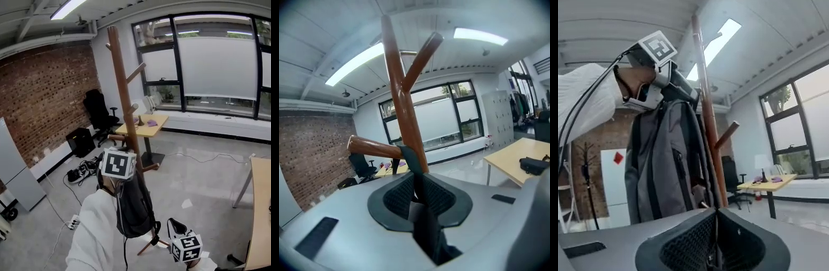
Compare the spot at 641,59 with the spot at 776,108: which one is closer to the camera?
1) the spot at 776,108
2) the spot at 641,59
2
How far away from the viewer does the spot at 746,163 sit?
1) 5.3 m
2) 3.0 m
2
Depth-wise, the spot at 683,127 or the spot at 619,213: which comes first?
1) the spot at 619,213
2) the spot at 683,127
2
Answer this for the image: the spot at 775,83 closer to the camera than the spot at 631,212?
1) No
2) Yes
1
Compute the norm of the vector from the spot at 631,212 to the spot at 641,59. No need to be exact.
0.3 m
